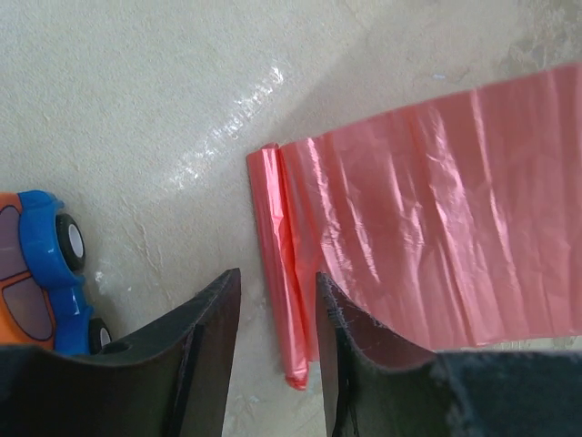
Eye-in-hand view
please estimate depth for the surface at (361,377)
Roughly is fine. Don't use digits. fifty-two millimetres
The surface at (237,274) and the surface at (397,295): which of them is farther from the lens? the surface at (397,295)
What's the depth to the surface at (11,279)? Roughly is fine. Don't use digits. one hundred twenty millimetres
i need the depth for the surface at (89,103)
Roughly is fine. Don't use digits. one hundred sixty-three millimetres
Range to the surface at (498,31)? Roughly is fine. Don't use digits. two hundred thirty-six millimetres
